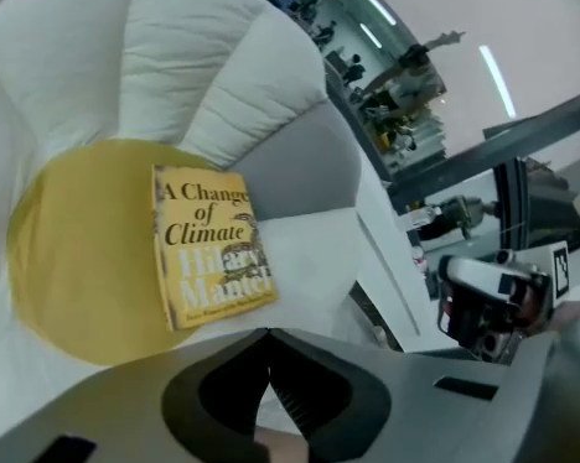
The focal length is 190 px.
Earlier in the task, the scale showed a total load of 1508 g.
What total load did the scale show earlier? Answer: 1508 g
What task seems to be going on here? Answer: Picking up or placing a book
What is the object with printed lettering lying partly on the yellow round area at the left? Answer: It is a book titled A Change of Climate by Hilary Mantel.
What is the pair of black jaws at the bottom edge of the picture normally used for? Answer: Gripping and holding things
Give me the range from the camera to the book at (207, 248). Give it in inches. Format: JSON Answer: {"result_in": 9.2}
